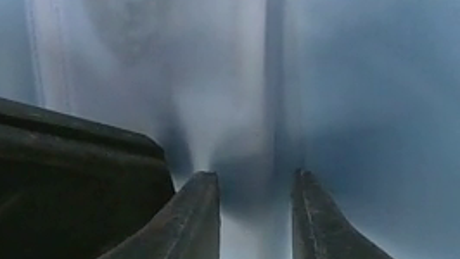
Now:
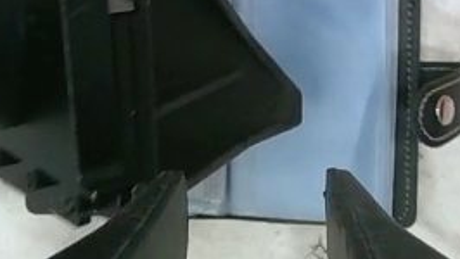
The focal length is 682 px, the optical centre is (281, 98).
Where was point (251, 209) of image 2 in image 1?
out of view
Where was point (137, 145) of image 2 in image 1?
moved
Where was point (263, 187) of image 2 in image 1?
out of view
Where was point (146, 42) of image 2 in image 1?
moved
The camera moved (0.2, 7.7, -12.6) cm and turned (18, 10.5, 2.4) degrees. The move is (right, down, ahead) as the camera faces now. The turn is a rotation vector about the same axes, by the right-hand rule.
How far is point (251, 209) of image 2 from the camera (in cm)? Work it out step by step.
Match in image 1: out of view, so can't triangulate
Depth by eye ≈ 26.4 cm
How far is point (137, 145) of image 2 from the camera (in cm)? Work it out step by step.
Match in image 1: it moved, so can't triangulate
Depth by eye ≈ 15.6 cm
